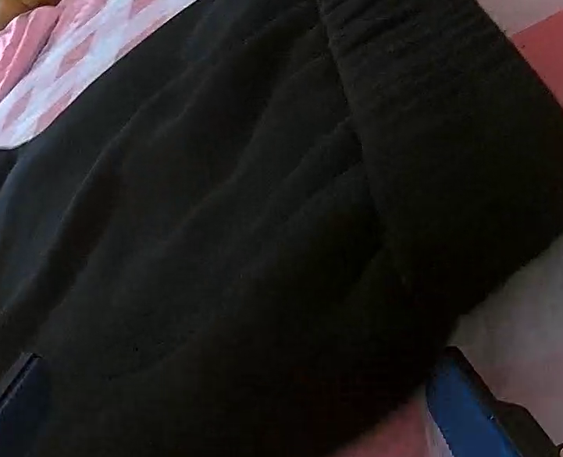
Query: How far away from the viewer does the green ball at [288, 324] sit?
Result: I don't see a green ball.
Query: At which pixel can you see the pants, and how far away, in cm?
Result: [238, 194], 16.9 centimetres
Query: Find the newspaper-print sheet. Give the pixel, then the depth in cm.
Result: I don't see a newspaper-print sheet.
